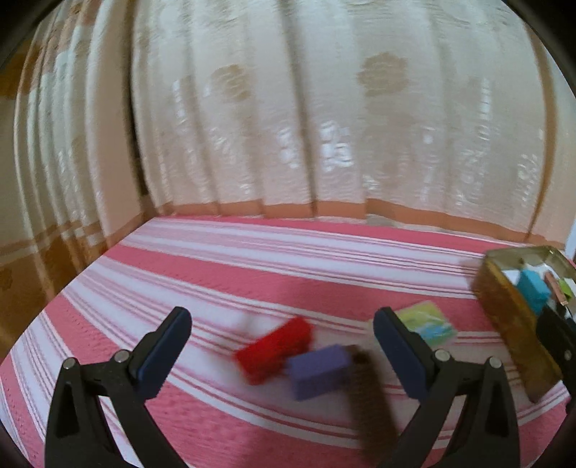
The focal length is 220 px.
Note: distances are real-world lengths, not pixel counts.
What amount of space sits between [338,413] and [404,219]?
0.34 m

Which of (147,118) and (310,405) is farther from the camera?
(147,118)

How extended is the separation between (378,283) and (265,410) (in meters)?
0.19

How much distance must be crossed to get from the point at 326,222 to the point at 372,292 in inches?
7.21

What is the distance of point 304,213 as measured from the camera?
0.39 m

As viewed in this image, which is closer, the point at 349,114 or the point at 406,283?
the point at 406,283

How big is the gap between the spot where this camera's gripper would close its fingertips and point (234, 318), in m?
0.10

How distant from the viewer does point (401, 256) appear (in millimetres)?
281

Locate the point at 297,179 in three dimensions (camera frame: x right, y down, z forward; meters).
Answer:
(0.026, -0.112, 0.356)

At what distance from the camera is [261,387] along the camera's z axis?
0.14 metres

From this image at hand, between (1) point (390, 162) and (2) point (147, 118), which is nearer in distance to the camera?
(1) point (390, 162)

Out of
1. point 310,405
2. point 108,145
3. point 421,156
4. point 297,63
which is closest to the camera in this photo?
point 310,405

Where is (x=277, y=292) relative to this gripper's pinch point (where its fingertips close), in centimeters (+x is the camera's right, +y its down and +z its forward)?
(-0.4, 1.7, 11.0)

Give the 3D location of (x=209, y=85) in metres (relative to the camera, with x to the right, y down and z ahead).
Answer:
(-0.127, -0.282, 0.296)

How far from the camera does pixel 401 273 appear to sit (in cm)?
24.9

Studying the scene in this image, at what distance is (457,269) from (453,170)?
175 mm

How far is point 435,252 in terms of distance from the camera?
0.28 meters

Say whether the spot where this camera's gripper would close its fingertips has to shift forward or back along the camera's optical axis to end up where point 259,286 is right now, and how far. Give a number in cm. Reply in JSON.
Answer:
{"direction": "forward", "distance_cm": 12.1}

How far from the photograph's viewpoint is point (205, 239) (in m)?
0.36

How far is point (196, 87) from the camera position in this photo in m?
0.30

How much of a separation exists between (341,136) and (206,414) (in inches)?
14.39

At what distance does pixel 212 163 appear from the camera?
381 mm

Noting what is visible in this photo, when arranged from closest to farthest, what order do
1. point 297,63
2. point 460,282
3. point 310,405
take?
1. point 310,405
2. point 460,282
3. point 297,63

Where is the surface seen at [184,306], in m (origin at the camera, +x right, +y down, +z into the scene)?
(-0.109, 0.068, 0.225)

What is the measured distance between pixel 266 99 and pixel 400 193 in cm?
27.1

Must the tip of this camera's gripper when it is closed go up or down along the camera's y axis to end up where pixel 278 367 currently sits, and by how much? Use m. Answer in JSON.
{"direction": "down", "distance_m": 0.054}

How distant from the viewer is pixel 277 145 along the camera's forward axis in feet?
1.08
